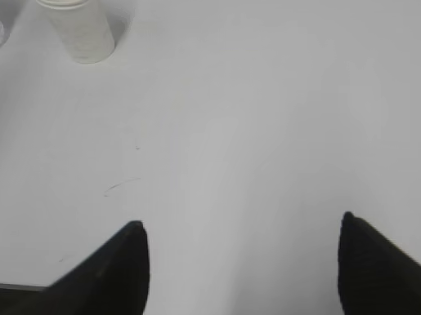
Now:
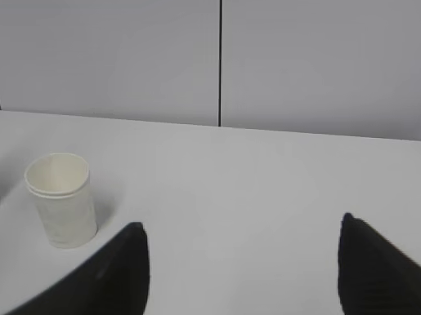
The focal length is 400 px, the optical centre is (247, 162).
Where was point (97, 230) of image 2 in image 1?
[115, 46]
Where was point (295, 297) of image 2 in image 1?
[314, 100]
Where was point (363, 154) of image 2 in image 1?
out of view
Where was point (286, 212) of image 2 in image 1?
[307, 18]
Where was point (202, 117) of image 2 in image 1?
out of view
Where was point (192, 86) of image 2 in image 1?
out of view
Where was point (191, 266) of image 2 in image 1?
[212, 76]
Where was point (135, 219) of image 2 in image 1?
[150, 32]
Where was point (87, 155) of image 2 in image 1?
out of view
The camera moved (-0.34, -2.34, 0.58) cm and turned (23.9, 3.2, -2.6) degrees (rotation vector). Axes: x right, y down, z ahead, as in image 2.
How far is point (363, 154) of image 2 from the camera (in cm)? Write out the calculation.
In image 1: out of view, so can't triangulate
Estimated depth ≈ 66.5 cm
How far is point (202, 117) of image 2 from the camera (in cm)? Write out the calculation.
In image 1: out of view, so can't triangulate
Estimated depth ≈ 74.9 cm
